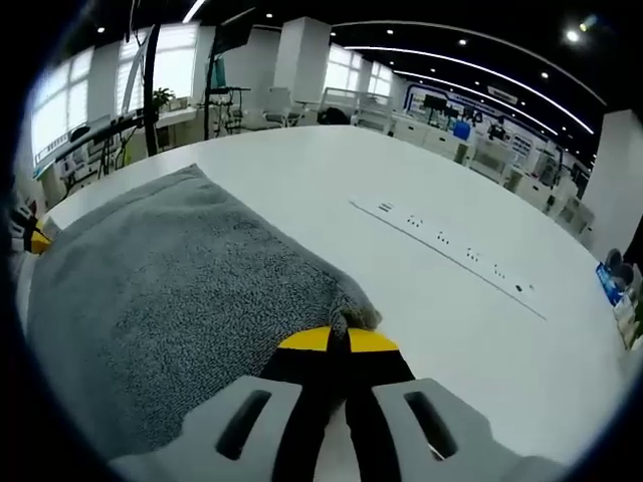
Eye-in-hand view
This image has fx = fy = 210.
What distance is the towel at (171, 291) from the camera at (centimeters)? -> 11.3 cm
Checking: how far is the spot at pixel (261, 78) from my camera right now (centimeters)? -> 353.9 cm
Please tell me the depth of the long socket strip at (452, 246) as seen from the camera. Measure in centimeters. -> 22.2 cm
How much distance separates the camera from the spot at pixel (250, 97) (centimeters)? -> 365.1 cm
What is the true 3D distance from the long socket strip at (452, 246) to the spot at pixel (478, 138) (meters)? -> 2.481 m
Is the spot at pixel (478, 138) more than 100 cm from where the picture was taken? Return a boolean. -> true
